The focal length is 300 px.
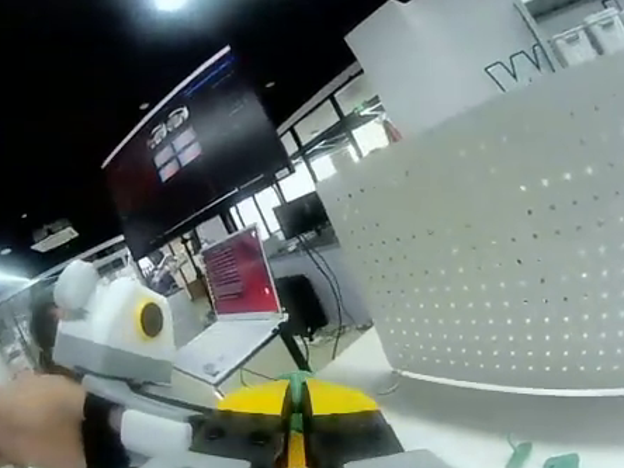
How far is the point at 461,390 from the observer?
373mm

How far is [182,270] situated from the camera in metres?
4.454

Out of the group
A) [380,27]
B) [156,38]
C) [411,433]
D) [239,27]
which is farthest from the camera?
[380,27]

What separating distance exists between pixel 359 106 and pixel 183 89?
3549 mm

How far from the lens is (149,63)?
1.912 m

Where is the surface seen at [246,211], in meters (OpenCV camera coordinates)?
(-1.284, -0.448, 5.769)

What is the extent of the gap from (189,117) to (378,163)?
0.520 m

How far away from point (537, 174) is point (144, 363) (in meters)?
0.353

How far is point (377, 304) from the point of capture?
1.531 feet

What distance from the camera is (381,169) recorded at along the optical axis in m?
0.362

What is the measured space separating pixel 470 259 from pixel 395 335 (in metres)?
0.208

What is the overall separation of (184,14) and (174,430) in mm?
2406

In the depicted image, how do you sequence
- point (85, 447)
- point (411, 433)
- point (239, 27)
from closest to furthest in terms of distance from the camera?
1. point (85, 447)
2. point (411, 433)
3. point (239, 27)

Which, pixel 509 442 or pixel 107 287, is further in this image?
pixel 509 442

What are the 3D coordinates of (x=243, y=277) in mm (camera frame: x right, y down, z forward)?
(-186, 120, 796)

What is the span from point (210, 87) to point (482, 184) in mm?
616

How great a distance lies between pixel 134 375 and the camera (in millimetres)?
137

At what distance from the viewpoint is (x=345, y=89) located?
12.407 ft

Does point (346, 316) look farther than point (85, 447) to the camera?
Yes

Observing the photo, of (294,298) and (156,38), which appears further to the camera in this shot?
(294,298)

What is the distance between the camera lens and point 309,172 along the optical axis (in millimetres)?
4947

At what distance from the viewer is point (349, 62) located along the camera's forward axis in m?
3.346

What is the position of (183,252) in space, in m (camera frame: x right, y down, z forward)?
(-2.039, 0.286, 4.416)
